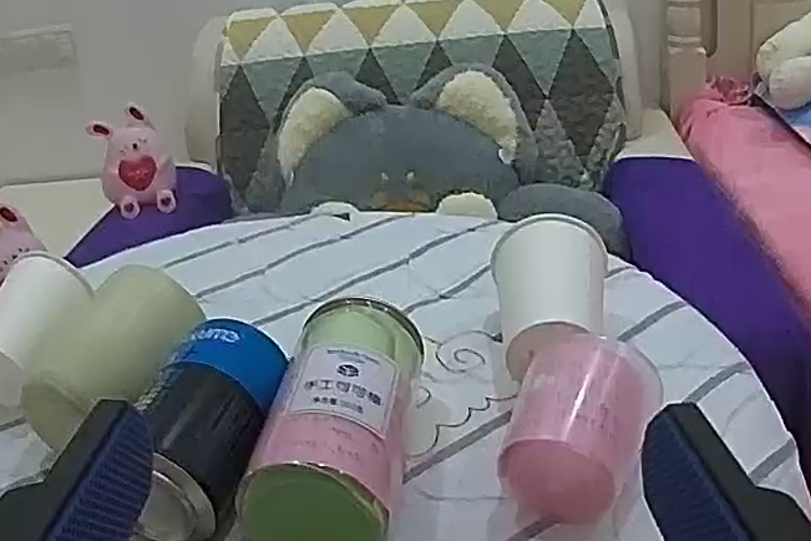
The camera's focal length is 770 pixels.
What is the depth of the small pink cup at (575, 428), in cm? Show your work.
Real size ≈ 8.5 cm
Edge pixels: (538, 516), (613, 339)
Apparent size = √((613 - 538)² + (516 - 339)²) = 192 px
Depth = focal length × real size / apparent size = 770 × 8.5 / 192 = 34.1 cm
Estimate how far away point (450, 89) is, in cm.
110.7
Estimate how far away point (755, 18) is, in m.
1.22
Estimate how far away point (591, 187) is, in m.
1.13
